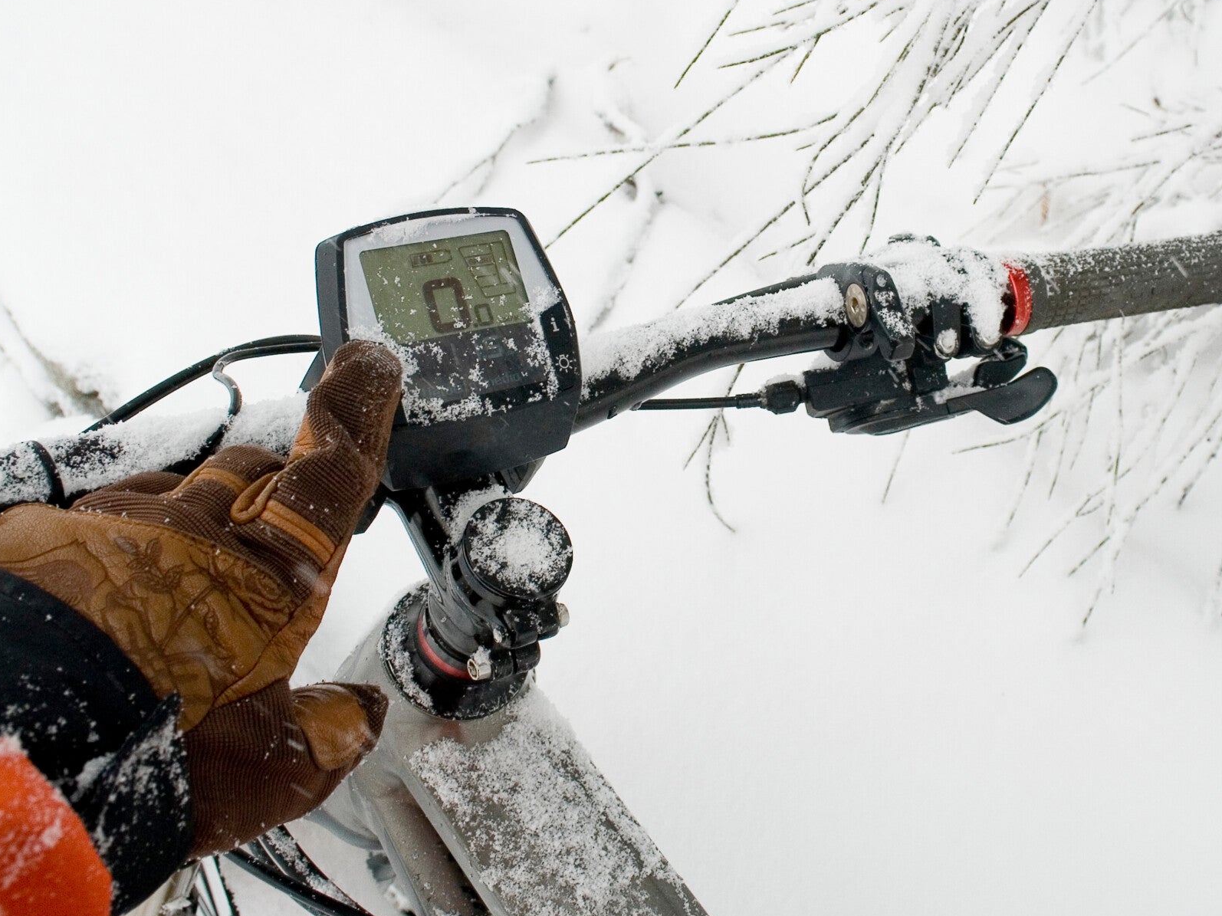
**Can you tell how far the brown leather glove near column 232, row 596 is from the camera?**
around 363 mm

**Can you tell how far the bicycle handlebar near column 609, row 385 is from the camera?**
around 482 mm

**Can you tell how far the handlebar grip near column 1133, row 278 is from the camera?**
around 544 mm

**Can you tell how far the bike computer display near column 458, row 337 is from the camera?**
around 447 mm

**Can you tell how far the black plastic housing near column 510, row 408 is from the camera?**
around 446 mm

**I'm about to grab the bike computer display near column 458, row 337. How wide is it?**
around 91 mm

